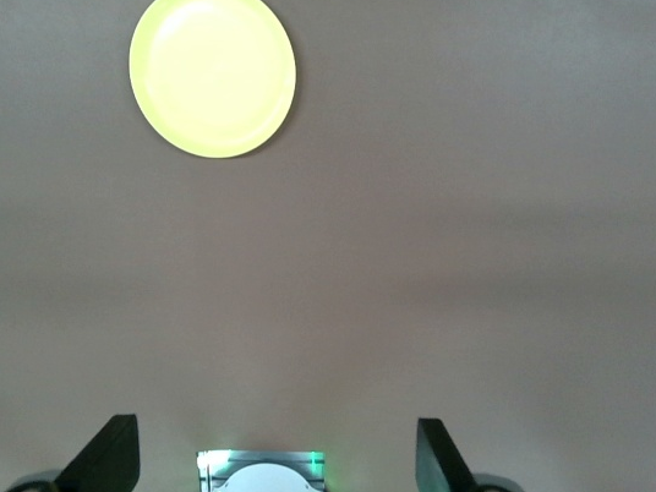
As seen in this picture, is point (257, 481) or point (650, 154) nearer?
point (650, 154)

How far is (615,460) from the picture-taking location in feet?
2.436

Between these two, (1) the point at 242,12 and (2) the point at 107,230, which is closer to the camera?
(1) the point at 242,12

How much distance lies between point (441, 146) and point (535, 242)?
182 millimetres

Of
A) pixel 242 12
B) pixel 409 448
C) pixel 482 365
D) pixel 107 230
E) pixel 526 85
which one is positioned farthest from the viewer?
pixel 409 448

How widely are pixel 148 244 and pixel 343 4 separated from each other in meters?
0.371

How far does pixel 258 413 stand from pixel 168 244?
0.934 ft

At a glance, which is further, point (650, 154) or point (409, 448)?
point (409, 448)

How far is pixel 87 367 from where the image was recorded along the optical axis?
660 mm

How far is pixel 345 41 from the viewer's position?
0.538 metres

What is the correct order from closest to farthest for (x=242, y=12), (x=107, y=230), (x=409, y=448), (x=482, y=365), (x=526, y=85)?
1. (x=242, y=12)
2. (x=526, y=85)
3. (x=107, y=230)
4. (x=482, y=365)
5. (x=409, y=448)

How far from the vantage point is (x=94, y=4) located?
20.33 inches

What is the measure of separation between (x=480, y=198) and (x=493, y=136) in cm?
7.7

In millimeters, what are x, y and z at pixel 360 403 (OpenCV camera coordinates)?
(48, 232, 693)

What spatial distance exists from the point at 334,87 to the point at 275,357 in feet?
1.210

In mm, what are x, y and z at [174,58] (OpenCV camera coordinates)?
(-174, -212, 533)

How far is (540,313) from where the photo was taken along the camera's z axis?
65.6 centimetres

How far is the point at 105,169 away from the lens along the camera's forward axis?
22.57 inches

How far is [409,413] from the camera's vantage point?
0.702m

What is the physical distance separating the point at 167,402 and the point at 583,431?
0.630 m

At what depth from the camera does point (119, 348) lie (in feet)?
2.138

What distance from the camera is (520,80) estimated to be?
1.832ft

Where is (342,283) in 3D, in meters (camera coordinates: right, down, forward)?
(0.018, 0.050, 0.632)
